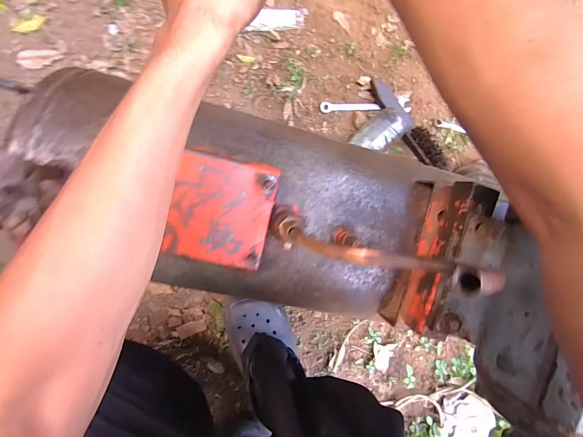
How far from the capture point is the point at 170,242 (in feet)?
1.031

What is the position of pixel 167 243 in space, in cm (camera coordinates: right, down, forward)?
(-12.0, 2.4, 31.5)

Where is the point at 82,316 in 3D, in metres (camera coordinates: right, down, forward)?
(-0.116, 0.055, 0.181)

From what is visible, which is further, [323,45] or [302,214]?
[323,45]

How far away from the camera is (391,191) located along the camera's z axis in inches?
14.93

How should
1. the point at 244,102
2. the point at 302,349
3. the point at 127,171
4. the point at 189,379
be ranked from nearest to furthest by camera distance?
the point at 127,171
the point at 189,379
the point at 244,102
the point at 302,349

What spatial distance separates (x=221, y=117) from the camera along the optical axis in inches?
14.25

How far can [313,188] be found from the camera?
353mm

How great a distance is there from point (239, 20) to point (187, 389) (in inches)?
19.93

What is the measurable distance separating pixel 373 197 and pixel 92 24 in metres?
0.559

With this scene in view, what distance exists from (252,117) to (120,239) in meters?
0.236

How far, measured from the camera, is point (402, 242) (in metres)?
0.371

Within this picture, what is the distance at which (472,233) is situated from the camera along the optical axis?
0.319 m

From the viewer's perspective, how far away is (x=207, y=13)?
20.3 centimetres

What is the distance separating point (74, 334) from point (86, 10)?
598mm

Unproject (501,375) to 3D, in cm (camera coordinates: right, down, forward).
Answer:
(16.1, 12.0, 25.0)

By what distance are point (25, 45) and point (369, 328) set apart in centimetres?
81.3

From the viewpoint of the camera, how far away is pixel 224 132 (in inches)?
13.77

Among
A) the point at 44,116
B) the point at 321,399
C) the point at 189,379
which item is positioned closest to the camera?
the point at 44,116

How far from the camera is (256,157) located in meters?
0.345

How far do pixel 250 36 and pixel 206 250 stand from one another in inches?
18.29

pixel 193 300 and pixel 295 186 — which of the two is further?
pixel 193 300

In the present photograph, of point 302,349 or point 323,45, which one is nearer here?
point 323,45
